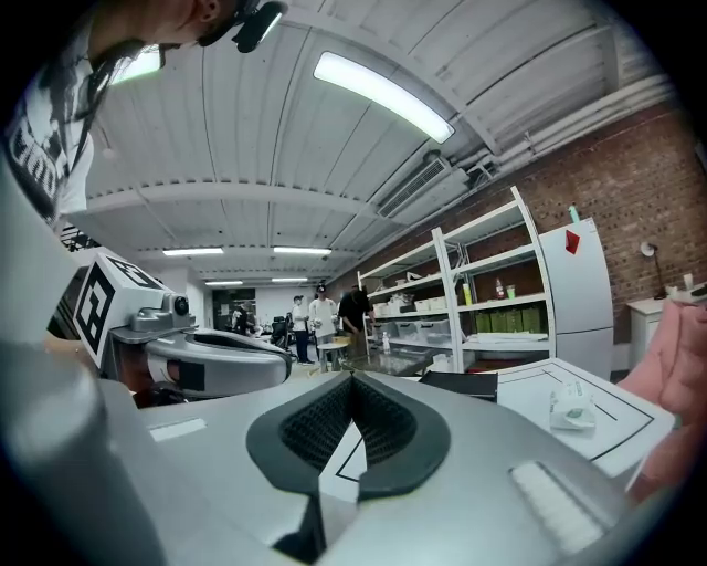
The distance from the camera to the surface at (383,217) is 2.60m.
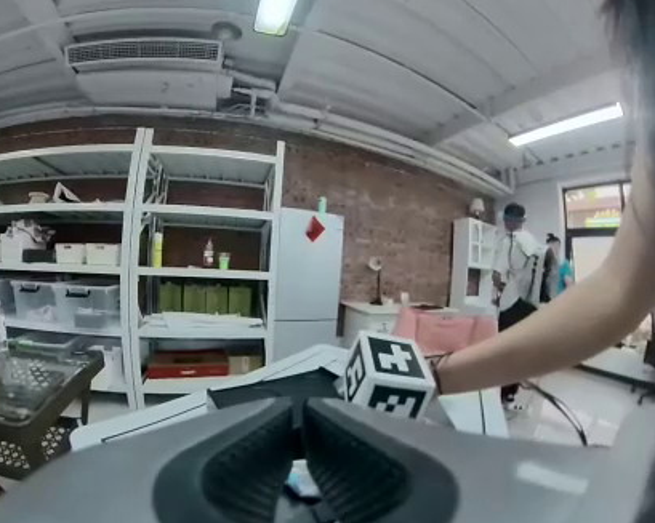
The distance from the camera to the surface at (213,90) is 1.71m.
